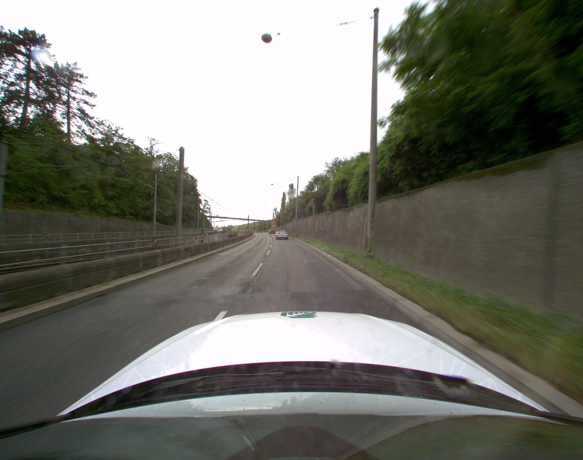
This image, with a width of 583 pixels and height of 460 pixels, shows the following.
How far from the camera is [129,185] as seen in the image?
1353 inches

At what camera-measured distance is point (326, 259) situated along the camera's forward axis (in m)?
10.9

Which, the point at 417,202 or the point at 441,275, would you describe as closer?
the point at 441,275

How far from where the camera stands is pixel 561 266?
115 inches

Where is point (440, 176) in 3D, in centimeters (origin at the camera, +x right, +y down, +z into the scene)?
(598, -212, 901)

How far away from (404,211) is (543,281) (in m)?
4.16

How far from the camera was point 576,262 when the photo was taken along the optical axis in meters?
2.76

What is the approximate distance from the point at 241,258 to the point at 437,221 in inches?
345

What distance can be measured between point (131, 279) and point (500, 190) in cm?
892

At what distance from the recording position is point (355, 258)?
27.6ft

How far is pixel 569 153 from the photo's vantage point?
117 inches

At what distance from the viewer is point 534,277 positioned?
3.20 m

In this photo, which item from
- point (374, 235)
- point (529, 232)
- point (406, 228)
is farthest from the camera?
point (374, 235)

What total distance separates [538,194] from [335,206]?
61.9 feet

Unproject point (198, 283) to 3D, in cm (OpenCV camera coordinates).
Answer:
(-280, 156, 631)

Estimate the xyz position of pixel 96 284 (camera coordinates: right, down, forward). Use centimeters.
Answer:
(-504, 140, 553)

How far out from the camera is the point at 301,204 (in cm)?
4183

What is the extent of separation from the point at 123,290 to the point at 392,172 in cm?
1139

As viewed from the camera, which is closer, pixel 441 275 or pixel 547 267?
pixel 547 267

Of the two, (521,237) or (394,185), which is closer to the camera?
(521,237)

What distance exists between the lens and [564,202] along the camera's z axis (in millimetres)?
2956

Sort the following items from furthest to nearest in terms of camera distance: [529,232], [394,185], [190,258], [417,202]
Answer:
[394,185] → [190,258] → [417,202] → [529,232]

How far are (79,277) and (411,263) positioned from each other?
8.54 meters
